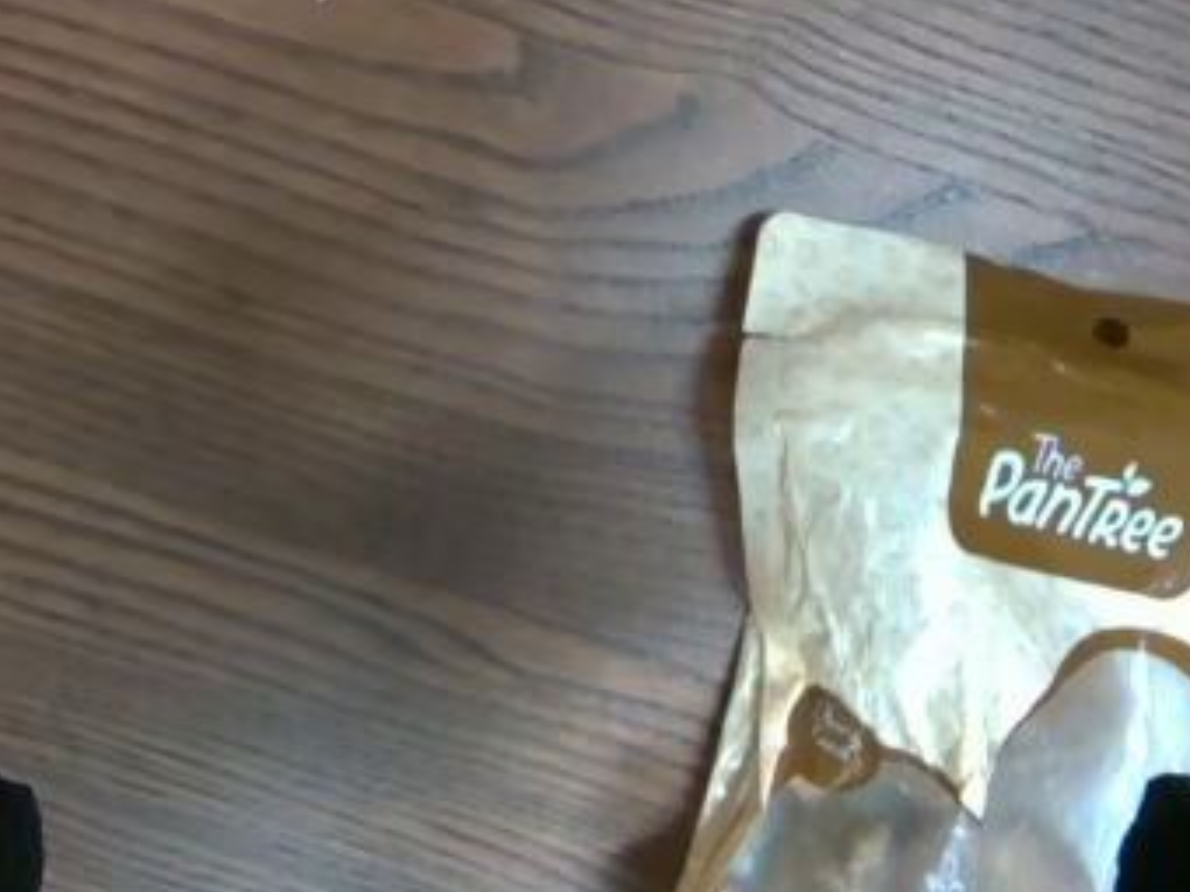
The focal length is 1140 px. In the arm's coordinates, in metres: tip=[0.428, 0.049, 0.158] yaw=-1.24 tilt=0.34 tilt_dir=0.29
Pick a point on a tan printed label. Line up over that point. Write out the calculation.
Tan printed label: pixel (1114, 418)
Going straight down, the gripper lands at: (552, 491)
Error right in the image ≈ 0.113 m
Error up in the image ≈ 0.021 m
Image right, in the arm's axes = (cos(yaw), sin(yaw)) = (cos(-1.24), sin(-1.24)) = (0.325, -0.946)
Image up, in the arm's axes = (-sin(yaw), cos(yaw)) = (0.946, 0.325)
Move = error right · image right + error up · image up = 0.113 · (0.325, -0.946) + 0.021 · (0.946, 0.325) = (0.057, -0.100) m
Goal = tip + move = (0.428, 0.049) + (0.057, -0.100) = (0.485, -0.051) m
Distance to move = √(0.057² + (-0.100)²) = 0.115 m
Lined up already (within 0.02 m)? 0.115 ≥ 0.02, so no
